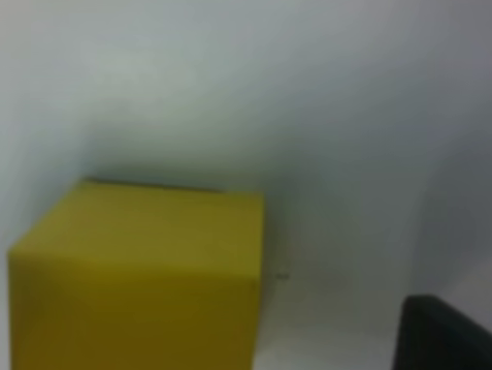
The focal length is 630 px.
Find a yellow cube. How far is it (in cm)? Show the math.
Position in the image: (143, 300)
Edges: (10, 302), (260, 302)
Size in pixels = 260 - 10 = 250 px
True size ≈ 3.8 cm
Depth = focal length × true size / size in pixels = 630 × 3.8 / 250 = 9.6 cm
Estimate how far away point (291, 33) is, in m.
0.114
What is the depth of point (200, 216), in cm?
11.5
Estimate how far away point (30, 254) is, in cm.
9.6
